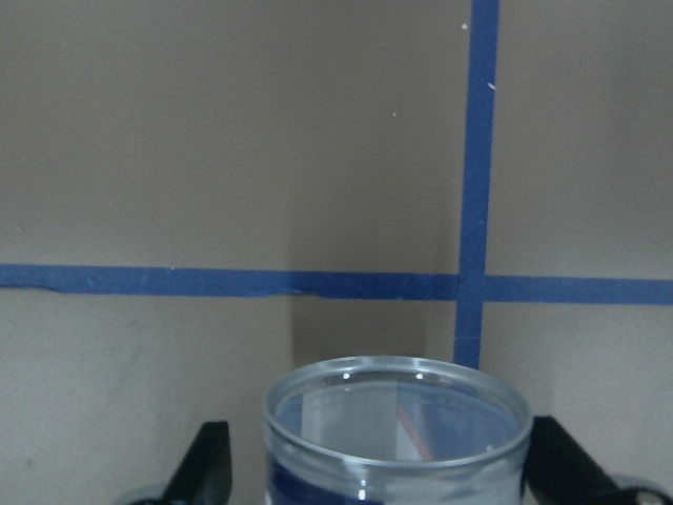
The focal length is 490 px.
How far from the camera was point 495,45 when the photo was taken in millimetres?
171

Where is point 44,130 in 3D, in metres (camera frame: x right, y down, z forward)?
(-0.098, -0.041, 0.163)

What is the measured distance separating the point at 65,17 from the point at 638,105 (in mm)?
201

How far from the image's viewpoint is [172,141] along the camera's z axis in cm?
16.6

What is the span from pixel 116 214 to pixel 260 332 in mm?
65

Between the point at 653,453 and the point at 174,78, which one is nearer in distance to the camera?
the point at 174,78

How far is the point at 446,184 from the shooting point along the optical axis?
0.574ft

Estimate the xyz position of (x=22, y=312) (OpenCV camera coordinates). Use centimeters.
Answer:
(-10.9, 2.0, 16.9)

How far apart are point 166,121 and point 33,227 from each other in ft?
0.19

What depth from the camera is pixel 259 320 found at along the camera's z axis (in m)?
0.17

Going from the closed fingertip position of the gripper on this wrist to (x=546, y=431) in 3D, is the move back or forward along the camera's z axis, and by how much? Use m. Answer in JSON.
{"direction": "back", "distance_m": 0.027}

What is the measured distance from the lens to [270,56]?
0.17 m

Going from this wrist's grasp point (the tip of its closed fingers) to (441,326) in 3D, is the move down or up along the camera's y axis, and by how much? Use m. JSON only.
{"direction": "up", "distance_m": 0.031}

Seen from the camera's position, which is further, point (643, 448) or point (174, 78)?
point (643, 448)

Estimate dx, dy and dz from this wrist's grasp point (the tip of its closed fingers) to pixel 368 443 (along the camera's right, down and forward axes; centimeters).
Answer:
(-0.2, 0.5, 0.2)

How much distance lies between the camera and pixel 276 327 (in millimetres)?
176

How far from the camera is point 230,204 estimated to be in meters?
0.17

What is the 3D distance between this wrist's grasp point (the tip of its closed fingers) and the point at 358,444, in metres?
0.008

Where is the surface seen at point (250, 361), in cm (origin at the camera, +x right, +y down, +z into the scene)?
(-3.2, 3.9, 17.7)

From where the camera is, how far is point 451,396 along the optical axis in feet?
0.56

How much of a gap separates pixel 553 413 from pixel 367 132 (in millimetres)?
128

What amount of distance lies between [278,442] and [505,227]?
10.8 centimetres

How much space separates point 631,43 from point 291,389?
0.563 feet

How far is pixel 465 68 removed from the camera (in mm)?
171
